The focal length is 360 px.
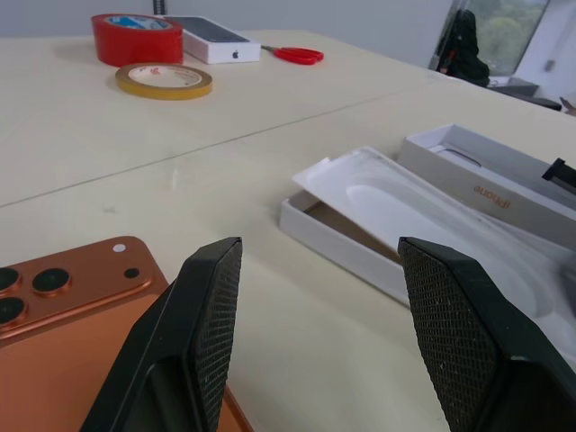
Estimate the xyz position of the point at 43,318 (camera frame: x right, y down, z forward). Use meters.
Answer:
(-0.100, 0.040, 0.143)

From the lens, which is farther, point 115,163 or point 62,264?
point 115,163

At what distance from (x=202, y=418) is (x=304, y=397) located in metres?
0.09

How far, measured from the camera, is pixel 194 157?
0.29 m

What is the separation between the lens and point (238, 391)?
138 mm

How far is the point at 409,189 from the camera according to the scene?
246 mm

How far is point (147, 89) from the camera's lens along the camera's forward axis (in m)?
0.37

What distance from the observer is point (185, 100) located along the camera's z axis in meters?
0.39

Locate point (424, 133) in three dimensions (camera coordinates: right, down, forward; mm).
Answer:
(132, -84, 343)

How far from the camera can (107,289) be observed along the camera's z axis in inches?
6.26

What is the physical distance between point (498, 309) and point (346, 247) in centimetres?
14.1

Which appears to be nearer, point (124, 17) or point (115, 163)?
point (115, 163)

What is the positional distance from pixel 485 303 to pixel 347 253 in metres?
0.14

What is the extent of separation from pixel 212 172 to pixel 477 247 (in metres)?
0.20

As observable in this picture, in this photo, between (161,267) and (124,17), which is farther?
(124,17)

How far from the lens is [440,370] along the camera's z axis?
7.7cm

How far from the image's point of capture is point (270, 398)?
13.8cm

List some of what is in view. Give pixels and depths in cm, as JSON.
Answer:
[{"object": "white recessed insert", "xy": [396, 193], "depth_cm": 24.8}]
